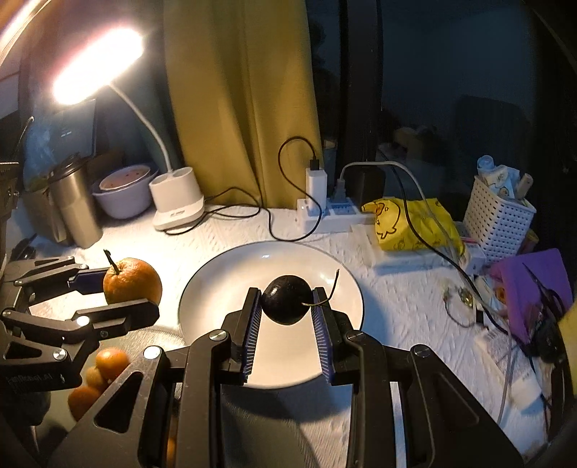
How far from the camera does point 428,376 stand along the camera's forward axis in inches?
2.00

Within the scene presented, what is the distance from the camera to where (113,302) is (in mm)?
95

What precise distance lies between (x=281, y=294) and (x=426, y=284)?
224 millimetres

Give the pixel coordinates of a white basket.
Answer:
(500, 220)

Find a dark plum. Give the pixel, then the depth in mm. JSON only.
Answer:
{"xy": [287, 304], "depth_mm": 111}

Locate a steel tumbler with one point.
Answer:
(74, 205)

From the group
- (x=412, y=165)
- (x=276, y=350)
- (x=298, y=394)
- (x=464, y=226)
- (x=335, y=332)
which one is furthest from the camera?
(x=412, y=165)

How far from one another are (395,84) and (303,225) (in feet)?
1.033

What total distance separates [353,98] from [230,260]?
32.7 cm

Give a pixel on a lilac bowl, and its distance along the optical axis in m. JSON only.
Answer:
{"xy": [123, 194], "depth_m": 0.323}

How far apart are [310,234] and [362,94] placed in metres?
0.262

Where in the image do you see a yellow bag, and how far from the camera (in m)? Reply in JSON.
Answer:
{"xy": [398, 233], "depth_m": 0.248}

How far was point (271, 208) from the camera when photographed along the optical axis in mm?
410

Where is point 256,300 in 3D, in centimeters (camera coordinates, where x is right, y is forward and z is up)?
(-1.5, 11.0, -3.4)

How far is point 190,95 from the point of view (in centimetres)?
28.8

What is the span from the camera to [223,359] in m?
0.071

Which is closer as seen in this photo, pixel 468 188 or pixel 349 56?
pixel 349 56

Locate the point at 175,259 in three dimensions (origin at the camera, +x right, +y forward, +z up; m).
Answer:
(-0.160, 0.292, -0.035)

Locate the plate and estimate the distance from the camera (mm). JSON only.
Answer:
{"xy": [224, 288], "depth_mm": 239}

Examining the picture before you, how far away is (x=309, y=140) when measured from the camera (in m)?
0.314

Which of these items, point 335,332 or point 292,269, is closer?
point 335,332

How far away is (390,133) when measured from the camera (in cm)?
36.0

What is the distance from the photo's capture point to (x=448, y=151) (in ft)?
1.205
